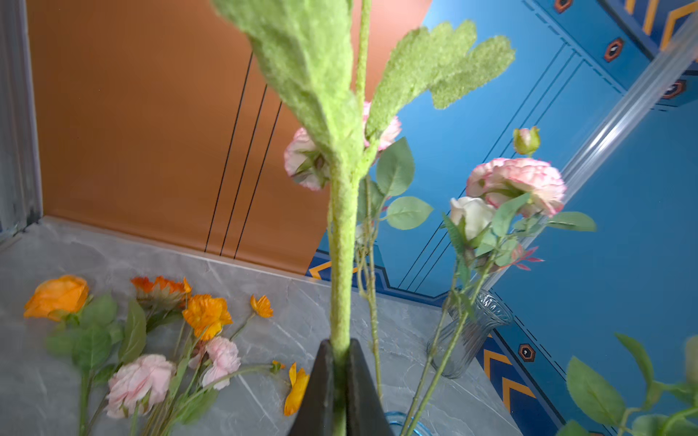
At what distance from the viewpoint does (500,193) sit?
0.943 ft

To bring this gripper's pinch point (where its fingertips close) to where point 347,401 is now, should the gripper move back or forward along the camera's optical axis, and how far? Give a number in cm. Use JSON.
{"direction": "back", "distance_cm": 2.3}

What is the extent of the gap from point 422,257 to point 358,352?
754 mm

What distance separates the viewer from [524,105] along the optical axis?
0.59 meters

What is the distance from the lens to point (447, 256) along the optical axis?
2.633 feet

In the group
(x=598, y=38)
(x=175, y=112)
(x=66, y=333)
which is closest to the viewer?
(x=66, y=333)

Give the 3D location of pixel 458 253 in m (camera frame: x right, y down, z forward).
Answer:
(0.132, 0.041, 0.271)

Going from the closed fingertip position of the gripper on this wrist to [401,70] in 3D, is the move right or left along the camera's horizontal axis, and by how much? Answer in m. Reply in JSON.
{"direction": "right", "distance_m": 0.022}

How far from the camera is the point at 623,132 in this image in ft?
2.05

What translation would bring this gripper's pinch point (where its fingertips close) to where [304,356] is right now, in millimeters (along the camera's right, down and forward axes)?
(-73, 227, 414)

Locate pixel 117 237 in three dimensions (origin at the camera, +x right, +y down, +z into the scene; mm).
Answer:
(-491, 49, 540)

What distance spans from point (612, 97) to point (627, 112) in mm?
49

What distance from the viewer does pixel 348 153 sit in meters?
0.07

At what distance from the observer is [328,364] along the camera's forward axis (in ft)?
0.26

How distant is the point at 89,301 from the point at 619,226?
111.5cm

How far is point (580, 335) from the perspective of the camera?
60.4cm

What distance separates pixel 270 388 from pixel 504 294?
0.75 meters

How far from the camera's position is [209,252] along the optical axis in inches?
25.34

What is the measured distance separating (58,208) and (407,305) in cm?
92.3

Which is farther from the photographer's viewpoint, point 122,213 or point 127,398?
point 122,213

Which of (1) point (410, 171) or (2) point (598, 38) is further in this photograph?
(2) point (598, 38)

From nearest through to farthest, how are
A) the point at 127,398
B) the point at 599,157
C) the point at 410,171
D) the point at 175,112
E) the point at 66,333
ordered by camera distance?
1. the point at 410,171
2. the point at 127,398
3. the point at 66,333
4. the point at 175,112
5. the point at 599,157

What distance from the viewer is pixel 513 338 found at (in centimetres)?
73.4

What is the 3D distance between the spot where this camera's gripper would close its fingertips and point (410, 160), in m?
0.17

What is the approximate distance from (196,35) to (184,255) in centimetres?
43.0

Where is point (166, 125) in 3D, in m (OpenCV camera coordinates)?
(-0.345, -0.164, 0.486)

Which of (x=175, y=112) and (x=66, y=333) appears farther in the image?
(x=175, y=112)
